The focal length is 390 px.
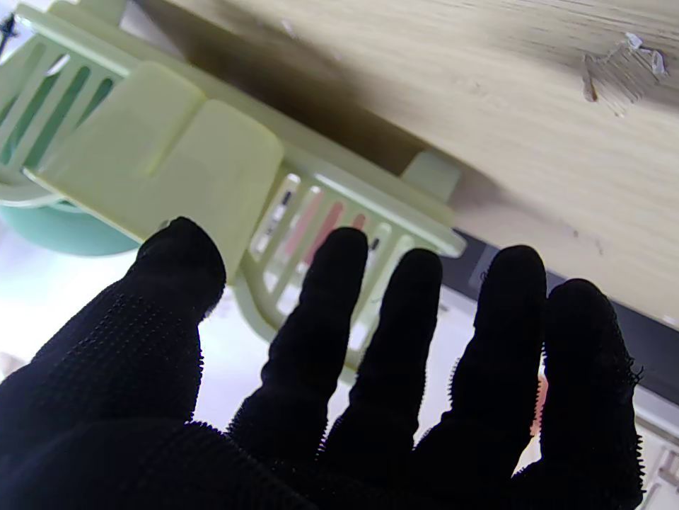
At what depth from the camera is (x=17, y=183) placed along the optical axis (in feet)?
0.980

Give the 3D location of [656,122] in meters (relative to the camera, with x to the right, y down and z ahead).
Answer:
(0.123, -0.051, 0.146)

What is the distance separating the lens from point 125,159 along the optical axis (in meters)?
0.235

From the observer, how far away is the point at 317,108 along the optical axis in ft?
1.202

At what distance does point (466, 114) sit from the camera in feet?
0.735

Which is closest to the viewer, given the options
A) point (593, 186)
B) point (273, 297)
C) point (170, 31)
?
point (593, 186)

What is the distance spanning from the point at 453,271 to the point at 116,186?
0.571 metres

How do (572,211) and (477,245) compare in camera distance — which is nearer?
(572,211)

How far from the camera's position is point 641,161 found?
175 millimetres

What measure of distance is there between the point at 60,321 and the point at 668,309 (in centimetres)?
117.0

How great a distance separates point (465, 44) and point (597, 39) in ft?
0.175

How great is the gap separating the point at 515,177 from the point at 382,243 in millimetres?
109

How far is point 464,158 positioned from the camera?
0.290 meters

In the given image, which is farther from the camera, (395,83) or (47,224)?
(47,224)

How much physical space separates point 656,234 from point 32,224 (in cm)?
45.2

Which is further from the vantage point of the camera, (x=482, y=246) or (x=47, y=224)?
(x=482, y=246)

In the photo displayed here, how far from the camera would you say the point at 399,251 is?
30.9cm

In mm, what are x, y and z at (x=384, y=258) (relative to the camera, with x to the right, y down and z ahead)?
(36, 3, 308)

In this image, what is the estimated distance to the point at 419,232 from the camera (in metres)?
0.299

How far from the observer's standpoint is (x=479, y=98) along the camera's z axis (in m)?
0.198

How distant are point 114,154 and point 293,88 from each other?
0.559ft

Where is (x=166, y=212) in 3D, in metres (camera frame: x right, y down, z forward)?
(-0.103, -0.026, 0.236)

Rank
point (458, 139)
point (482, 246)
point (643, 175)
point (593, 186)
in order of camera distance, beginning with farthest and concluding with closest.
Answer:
point (482, 246)
point (458, 139)
point (593, 186)
point (643, 175)
